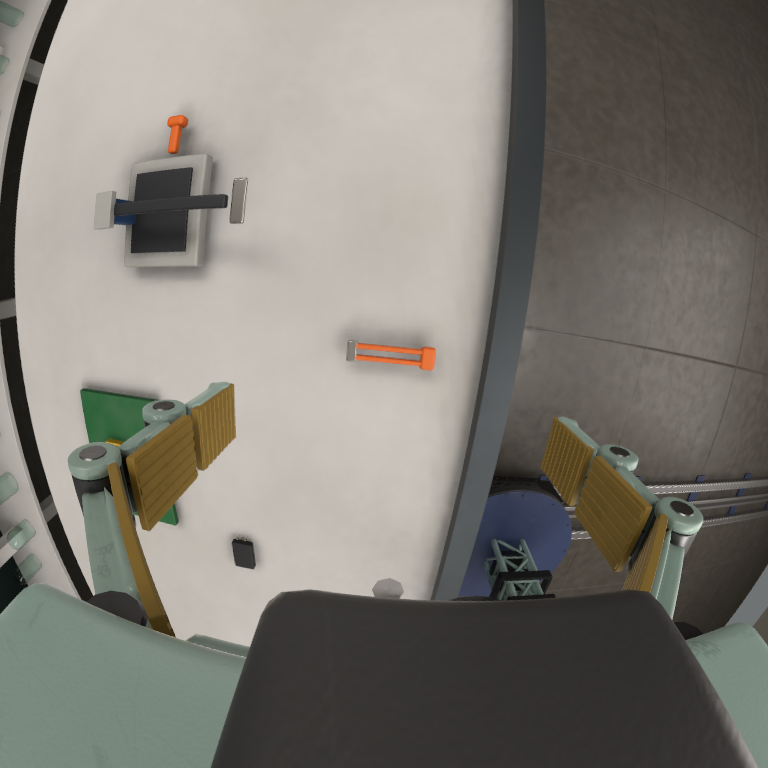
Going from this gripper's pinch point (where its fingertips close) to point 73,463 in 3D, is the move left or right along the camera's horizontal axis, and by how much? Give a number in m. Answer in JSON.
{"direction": "left", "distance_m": 0.109}

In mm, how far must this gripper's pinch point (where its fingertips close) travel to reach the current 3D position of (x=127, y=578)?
154

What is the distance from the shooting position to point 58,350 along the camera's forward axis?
383 mm

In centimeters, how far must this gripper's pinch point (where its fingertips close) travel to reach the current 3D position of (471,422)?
21.6

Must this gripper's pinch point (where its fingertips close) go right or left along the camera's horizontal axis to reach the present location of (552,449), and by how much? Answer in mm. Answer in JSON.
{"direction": "right", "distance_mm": 87}

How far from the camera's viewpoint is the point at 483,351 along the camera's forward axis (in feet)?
1.237

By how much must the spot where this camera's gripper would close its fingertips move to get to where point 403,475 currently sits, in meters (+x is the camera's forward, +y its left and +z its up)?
(0.217, -0.017, -0.078)

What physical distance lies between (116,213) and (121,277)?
0.103 meters

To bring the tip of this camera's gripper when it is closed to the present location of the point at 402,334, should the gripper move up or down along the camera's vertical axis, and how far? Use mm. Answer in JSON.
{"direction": "up", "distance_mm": 72}

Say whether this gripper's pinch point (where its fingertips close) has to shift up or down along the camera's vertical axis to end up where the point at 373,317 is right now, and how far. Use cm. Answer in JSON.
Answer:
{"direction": "up", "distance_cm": 8.9}

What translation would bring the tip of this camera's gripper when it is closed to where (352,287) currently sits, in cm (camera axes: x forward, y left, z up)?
(15.7, 3.5, 11.7)

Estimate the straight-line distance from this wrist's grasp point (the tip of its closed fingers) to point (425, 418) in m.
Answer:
0.200

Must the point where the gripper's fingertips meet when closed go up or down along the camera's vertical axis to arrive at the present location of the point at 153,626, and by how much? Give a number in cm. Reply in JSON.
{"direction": "down", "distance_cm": 2.6}

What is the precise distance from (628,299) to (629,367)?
0.251 meters

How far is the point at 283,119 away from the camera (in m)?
0.309

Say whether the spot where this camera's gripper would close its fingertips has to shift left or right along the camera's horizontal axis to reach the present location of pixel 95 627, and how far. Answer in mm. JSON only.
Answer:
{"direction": "left", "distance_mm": 41}

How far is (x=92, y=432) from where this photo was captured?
1.317 ft

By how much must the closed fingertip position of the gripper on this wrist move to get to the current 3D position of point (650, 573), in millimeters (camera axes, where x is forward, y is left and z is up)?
(-125, -69, -28)

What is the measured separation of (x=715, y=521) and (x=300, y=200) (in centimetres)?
230.6

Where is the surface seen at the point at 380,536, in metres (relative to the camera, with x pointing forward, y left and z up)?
(0.448, 0.004, -0.188)
